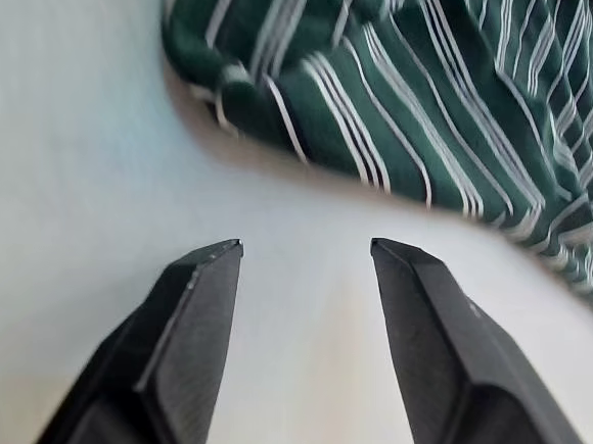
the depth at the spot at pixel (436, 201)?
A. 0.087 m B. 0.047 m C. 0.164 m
C
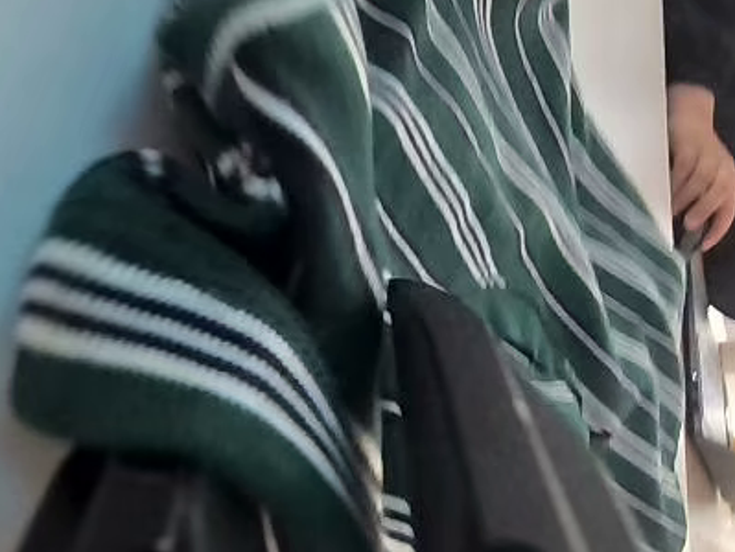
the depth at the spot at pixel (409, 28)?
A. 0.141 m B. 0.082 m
A
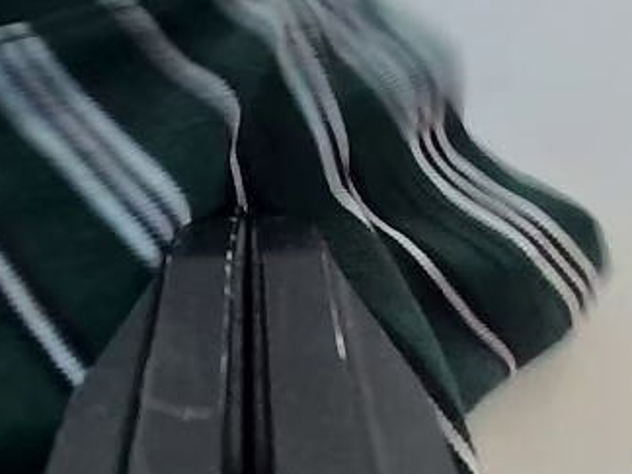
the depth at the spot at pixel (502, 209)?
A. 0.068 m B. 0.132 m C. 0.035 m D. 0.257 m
B
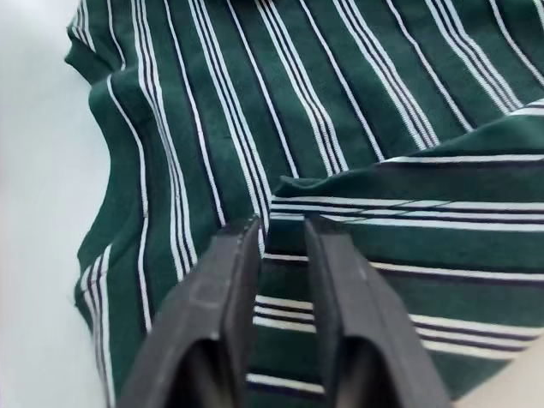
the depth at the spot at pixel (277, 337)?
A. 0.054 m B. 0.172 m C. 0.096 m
C
